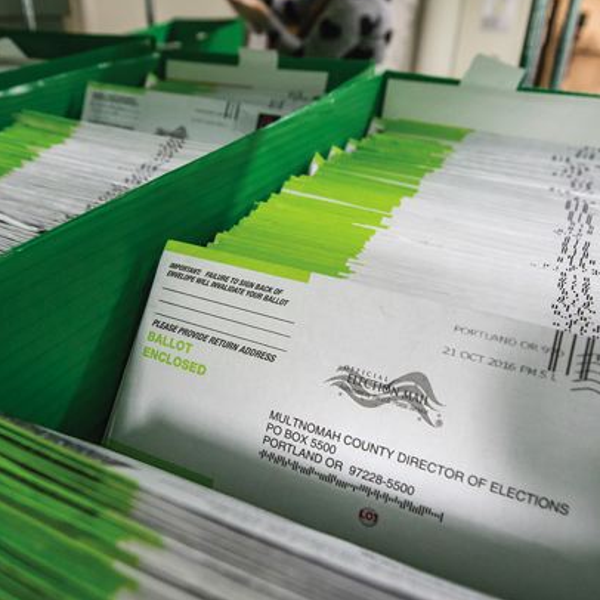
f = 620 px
In this image, is the person in background over 4m away from the camera? Write 1 for yes and 0 for no.
0
Please verify whether the lens is less than 0.3m from the spot at (491, 560). Write 1 for yes and 0 for no.
0
please estimate depth for the spot at (244, 336)
0.666m
Next, the distance between the person in background at (322, 14) and the spot at (596, 376).
1.580m
Depth reading at the spot at (96, 565)?
0.520m
I want to know how far the spot at (596, 376) is from the camera.
0.596m
